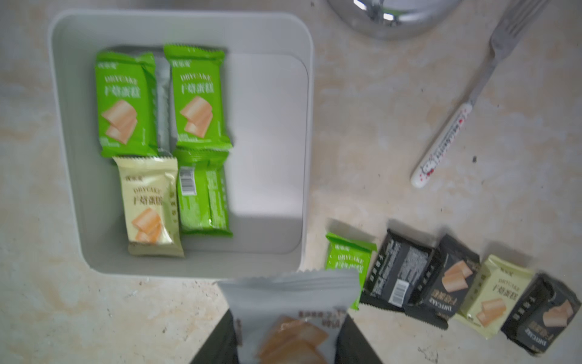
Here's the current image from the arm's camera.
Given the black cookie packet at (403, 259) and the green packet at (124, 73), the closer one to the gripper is the black cookie packet.
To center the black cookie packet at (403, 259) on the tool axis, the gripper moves 12 cm to the right and 6 cm down.
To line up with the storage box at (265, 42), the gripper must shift left.
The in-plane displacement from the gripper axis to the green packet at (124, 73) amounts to 14 cm to the left and 9 cm up.
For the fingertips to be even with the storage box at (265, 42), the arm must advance 14 cm.
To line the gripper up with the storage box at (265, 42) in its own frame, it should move 2 cm to the left and 11 cm up.
